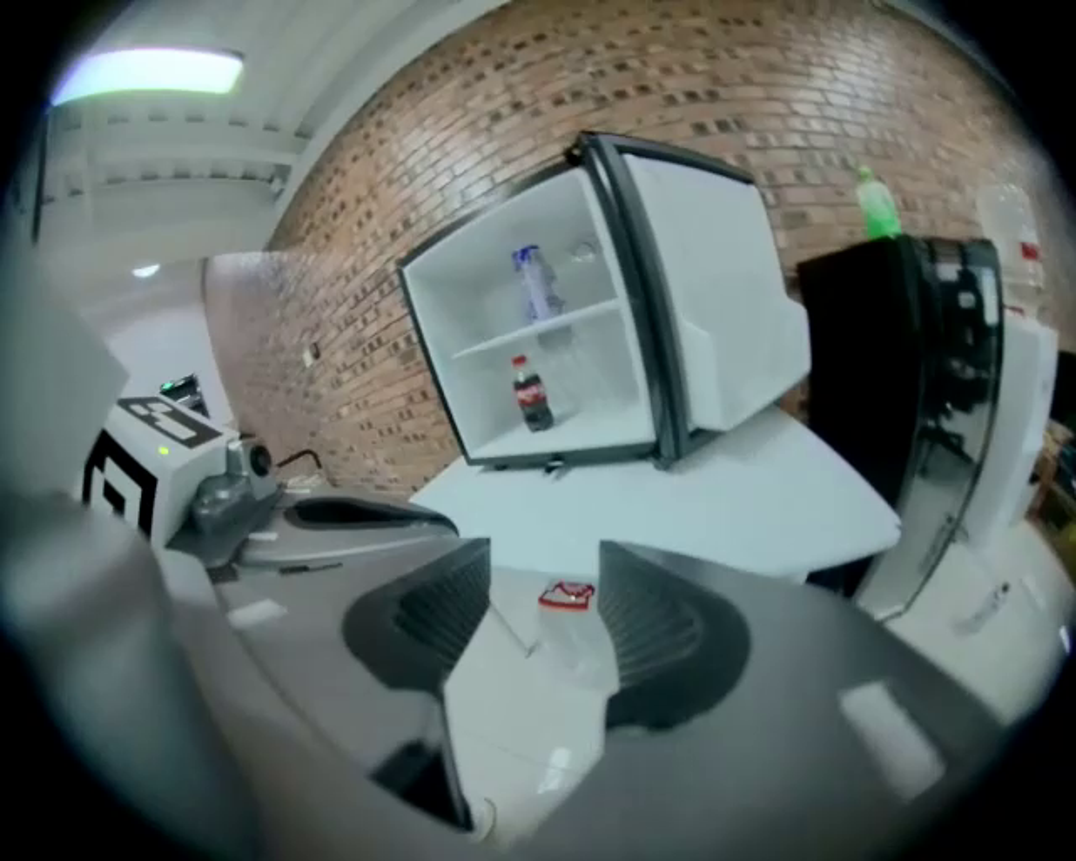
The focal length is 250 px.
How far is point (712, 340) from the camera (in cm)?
25.2
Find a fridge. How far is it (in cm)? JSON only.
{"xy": [669, 333], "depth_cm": 28.1}
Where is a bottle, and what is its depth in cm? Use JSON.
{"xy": [532, 402], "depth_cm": 51.0}
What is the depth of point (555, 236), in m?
0.46
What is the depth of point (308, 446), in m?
1.89
